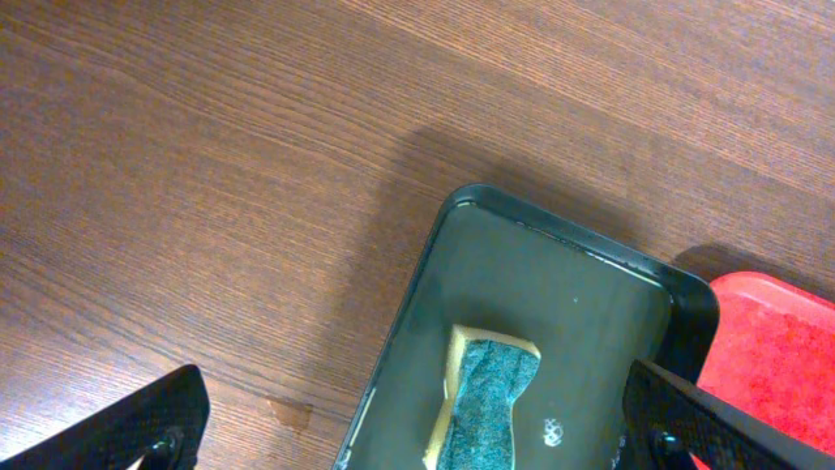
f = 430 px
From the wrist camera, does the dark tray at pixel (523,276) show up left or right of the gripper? Right.
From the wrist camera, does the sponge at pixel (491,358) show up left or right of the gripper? Right.
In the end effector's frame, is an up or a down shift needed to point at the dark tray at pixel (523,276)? Down.
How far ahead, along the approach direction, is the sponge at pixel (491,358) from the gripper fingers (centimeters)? Around 13.1 centimetres.
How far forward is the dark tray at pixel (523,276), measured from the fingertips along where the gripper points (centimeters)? Around 18.1 centimetres.
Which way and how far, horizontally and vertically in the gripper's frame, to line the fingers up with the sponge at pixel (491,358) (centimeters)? Right: 4.5 centimetres, then down: 11.0 centimetres.
